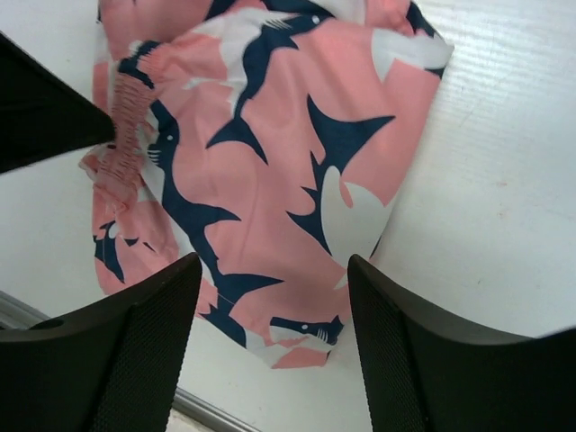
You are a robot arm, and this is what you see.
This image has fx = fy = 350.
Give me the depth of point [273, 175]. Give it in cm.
21.7 centimeters
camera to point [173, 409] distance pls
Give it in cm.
38.8 centimeters
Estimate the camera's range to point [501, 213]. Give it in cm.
24.3 centimeters
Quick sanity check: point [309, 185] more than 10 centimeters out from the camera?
yes
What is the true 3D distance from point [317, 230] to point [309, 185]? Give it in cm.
3.0 centimeters
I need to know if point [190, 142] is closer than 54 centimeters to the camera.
yes
